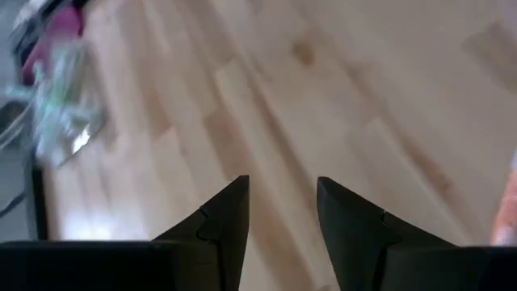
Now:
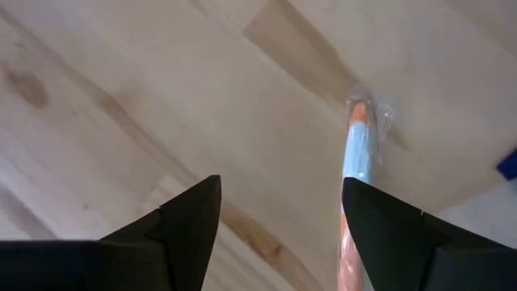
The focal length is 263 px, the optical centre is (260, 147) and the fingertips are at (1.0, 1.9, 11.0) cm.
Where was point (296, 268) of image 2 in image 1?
[459, 203]
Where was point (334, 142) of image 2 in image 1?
out of view
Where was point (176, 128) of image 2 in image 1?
[393, 91]
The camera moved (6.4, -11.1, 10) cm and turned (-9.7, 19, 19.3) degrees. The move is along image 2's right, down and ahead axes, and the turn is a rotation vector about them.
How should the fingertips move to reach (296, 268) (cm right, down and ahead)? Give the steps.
Match in image 1: (459, 203)
Lens distortion: small
With the camera's turn undone = (459, 203) rotated by (9.7, -19, -19.3) degrees = (346, 109)
Parallax in y = 109 − 268 = -159 px
Pixels from centre = 109 − 147 = -38 px
Depth = (focal length × move down − pixels from centre × move ahead) / parallax = (263 × (-11.1) − (-38) × 10) / (-159) = (-2919.3 − (-380)) / (-159) = -2539.3 / (-159) = 16.0 cm
Right of the camera = (x − centre x) × depth / focal length = (296 − 260) × 16.0 / 263 = 2.2 cm
Down from the camera = (y − centre y) × depth / focal length = (268 − 147) × 16.0 / 263 = 7.4 cm
From the fingertips = (right, down, depth) − fingertips = (2.2, 7.4, 16.0) − (1.0, 1.9, 11.0) = (1.2, 5.5, 5.0) cm
Between the fingers? no
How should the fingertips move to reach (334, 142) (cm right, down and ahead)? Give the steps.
Match in image 1: out of view, so can't triangulate
Depth by eye ≈ 15.1 cm
Right of the camera = (x − centre x) × depth / focal length = (334 − 260) × 15.1 / 263 = 4.2 cm
Down from the camera = (y − centre y) × depth / focal length = (142 − 147) × 15.1 / 263 = -0.3 cm
From the fingertips = (right, down, depth) − fingertips = (4.2, -0.3, 15.1) − (1.0, 1.9, 11.0) = (3.2, -2.2, 4.1) cm
Between the fingers? no
